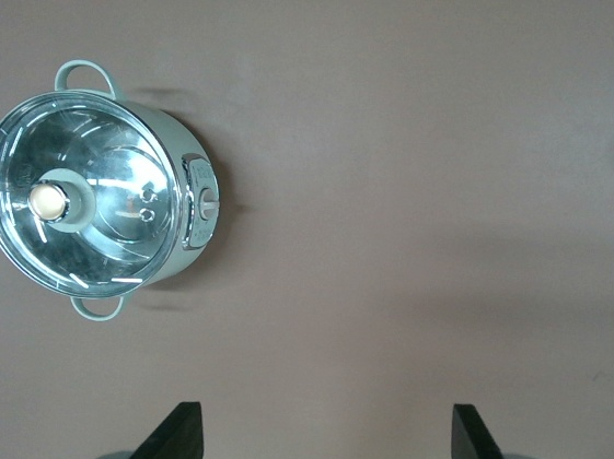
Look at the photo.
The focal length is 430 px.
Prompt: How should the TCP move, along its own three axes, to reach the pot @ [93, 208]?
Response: You'd move 11in to the left, 4in up and 12in forward.

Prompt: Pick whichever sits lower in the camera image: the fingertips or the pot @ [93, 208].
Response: In the camera image, the fingertips appear lower than the pot @ [93, 208].

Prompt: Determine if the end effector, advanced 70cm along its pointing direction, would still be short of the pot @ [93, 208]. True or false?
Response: False.

